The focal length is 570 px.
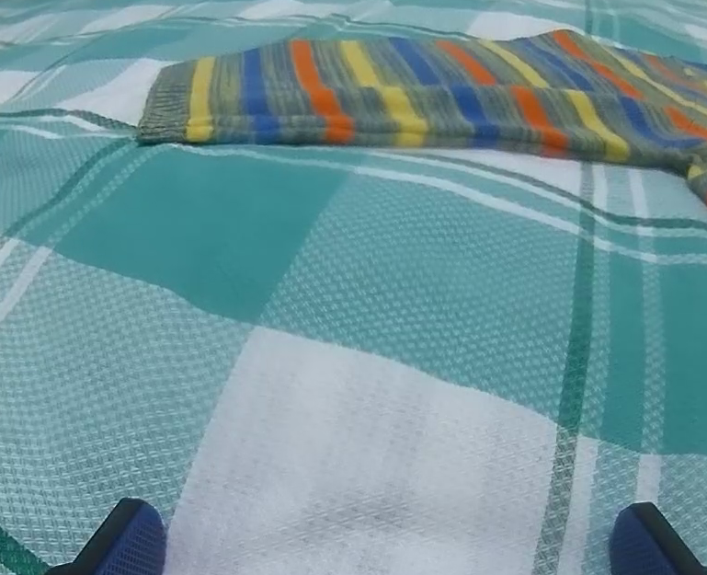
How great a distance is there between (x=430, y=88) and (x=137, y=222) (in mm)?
133

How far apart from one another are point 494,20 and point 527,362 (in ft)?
1.000

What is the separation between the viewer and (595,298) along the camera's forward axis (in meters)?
0.134

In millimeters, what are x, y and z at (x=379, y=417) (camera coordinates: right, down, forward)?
(5, 25, 106)

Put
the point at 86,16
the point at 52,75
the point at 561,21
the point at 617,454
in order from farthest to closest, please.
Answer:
the point at 86,16 → the point at 561,21 → the point at 52,75 → the point at 617,454

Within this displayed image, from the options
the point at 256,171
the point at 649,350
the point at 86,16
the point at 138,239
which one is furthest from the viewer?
the point at 86,16

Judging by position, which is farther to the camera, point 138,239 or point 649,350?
point 138,239

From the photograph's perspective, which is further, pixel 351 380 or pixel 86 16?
pixel 86 16

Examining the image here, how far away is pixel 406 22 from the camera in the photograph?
1.097 ft

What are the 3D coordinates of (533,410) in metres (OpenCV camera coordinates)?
(0.036, 0.024, 0.107)

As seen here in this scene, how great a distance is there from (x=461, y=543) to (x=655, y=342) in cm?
7.2

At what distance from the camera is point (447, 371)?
0.115 m

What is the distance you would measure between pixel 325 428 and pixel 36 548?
60 mm

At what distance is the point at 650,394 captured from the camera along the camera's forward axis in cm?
11.0

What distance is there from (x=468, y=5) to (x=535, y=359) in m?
0.354

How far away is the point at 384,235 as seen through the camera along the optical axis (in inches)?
6.01

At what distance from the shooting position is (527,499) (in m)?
0.092

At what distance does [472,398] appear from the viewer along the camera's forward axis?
109mm

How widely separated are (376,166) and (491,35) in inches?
7.46

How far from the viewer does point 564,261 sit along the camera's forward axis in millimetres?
146

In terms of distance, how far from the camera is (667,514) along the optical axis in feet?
0.285

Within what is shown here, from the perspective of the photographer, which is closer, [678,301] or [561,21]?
[678,301]

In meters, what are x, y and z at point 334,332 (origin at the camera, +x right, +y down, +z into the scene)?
(-0.004, 0.010, 0.124)
